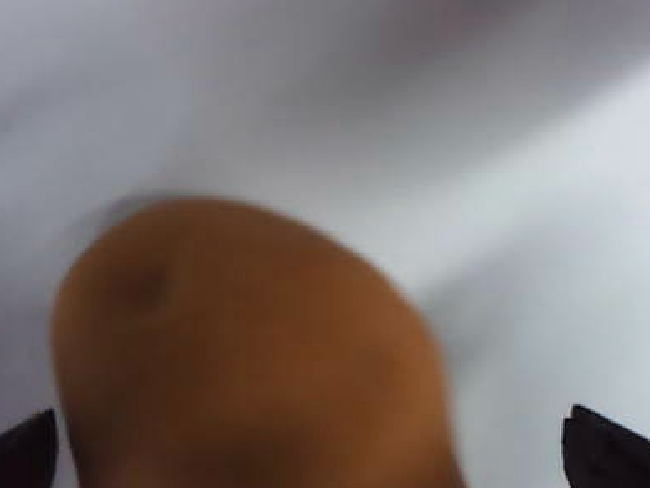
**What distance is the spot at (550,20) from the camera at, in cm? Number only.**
19.0

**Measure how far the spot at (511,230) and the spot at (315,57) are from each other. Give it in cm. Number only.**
6.2

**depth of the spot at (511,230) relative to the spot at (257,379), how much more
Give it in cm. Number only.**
6.5

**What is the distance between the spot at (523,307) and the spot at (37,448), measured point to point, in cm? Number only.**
11.6

